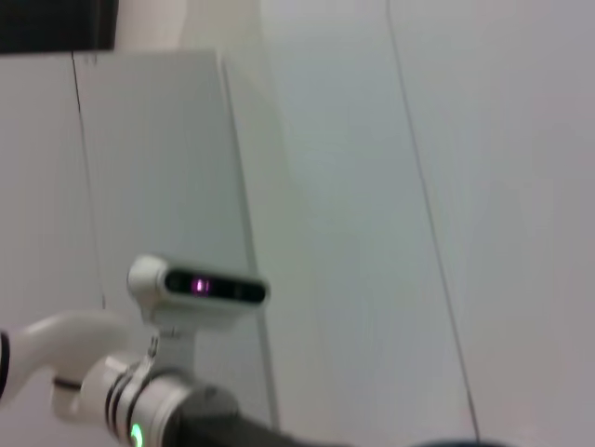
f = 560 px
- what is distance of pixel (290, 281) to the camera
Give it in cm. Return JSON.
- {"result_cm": 119.3}
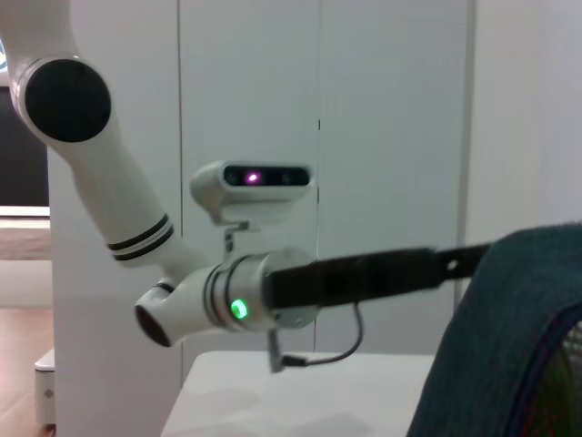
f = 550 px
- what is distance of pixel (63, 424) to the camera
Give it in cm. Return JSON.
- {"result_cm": 157.3}
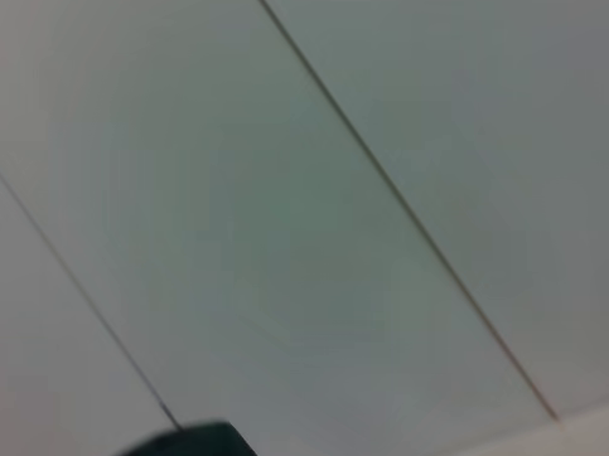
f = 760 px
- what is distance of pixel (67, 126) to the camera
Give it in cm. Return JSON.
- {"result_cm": 70.1}
